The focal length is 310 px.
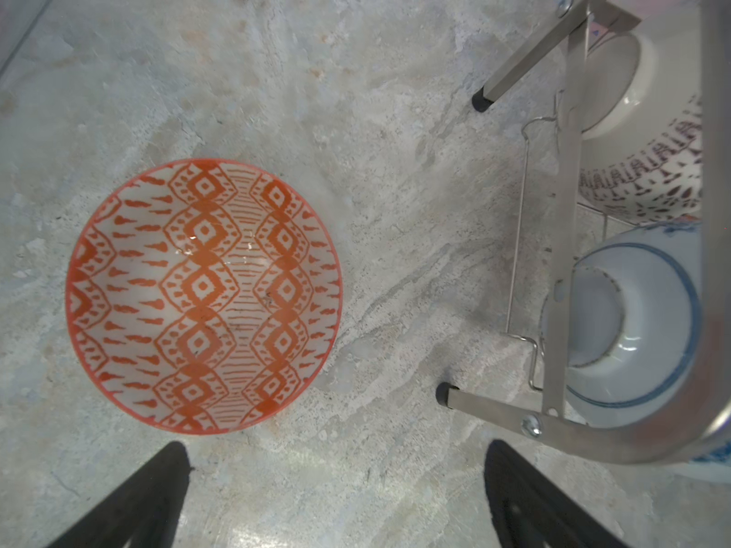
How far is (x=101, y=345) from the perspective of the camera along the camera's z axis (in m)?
0.120

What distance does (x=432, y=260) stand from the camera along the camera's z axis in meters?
0.243

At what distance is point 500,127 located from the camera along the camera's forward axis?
28.2 centimetres

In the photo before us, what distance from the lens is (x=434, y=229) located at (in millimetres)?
246

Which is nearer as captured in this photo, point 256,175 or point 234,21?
point 256,175

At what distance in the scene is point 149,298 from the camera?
0.154 meters

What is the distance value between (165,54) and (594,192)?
282mm

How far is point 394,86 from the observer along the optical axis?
0.815 ft

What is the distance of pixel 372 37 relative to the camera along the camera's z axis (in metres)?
0.246

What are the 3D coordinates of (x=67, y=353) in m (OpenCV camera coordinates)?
(-0.165, 0.041, 0.153)

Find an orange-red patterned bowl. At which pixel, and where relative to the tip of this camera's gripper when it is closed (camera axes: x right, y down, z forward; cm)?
[203,295], offset (-8.7, -4.1, 8.1)

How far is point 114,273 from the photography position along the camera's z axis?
0.438 ft

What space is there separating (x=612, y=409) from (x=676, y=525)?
0.936 ft

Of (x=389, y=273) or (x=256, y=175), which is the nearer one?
(x=256, y=175)

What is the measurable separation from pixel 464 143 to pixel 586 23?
0.302ft

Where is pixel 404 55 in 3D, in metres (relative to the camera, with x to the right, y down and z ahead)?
(0.029, -0.164, 0.255)

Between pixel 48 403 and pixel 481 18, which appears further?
pixel 481 18

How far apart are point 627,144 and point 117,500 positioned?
0.815ft
